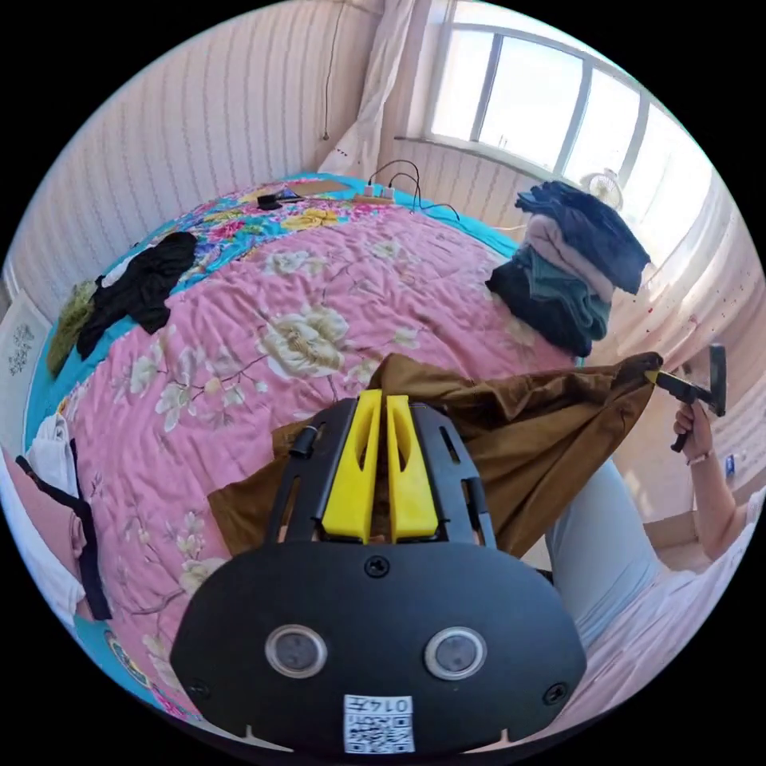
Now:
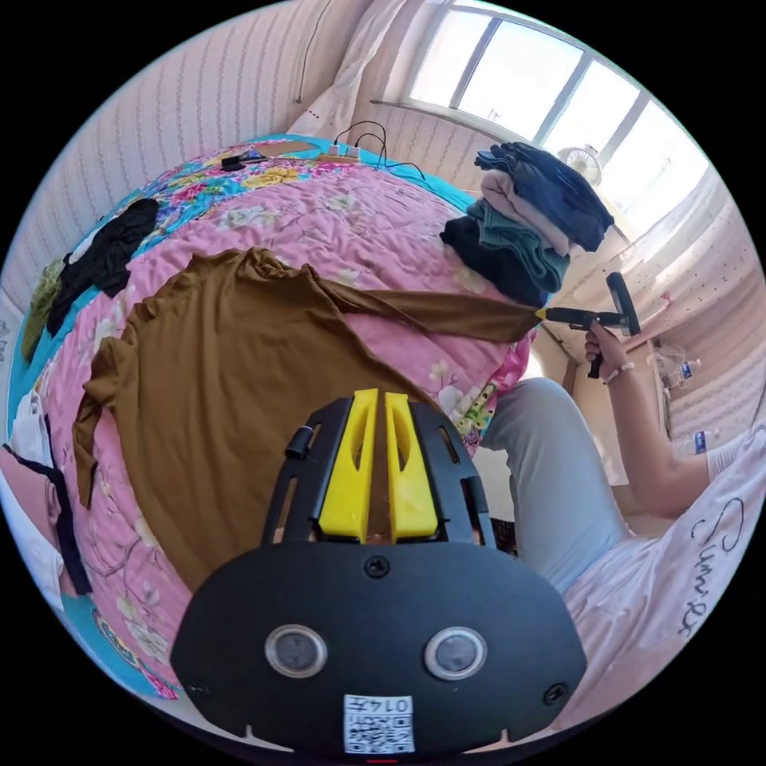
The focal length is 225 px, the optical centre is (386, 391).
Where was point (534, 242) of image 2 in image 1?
[581, 292]
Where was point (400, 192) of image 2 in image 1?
[440, 237]
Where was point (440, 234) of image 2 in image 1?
[486, 282]
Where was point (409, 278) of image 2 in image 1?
[465, 335]
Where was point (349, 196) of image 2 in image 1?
[393, 243]
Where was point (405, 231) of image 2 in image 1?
[453, 281]
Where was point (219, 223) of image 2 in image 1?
[264, 268]
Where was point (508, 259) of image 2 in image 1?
[558, 311]
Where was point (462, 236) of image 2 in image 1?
[509, 285]
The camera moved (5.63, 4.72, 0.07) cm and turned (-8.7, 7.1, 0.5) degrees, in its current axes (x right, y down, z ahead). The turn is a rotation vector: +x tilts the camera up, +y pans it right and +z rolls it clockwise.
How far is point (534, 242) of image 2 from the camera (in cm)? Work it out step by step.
Same point in image 1: (581, 292)
Lens distortion: too large to triangulate
Estimated depth ≈ 35.2 cm
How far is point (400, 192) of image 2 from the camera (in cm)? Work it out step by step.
Same point in image 1: (440, 237)
Lens distortion: too large to triangulate
Estimated depth ≈ 58.0 cm
